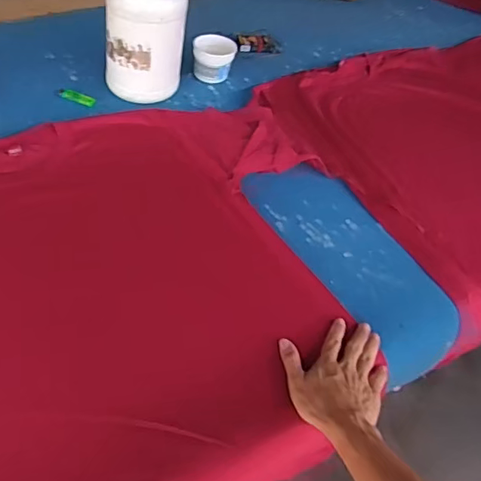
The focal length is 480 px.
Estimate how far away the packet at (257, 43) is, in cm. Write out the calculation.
Opposite edges: (236, 43), (278, 44)
Physical size ~ 10.7 cm
Size in pixels = sqrt((278 - 236)**2 + (44 - 43)**2) = 42 px
Distance = focal length * physical size / size in pixels = 480 * 10.7 / 42 = 122.3 cm
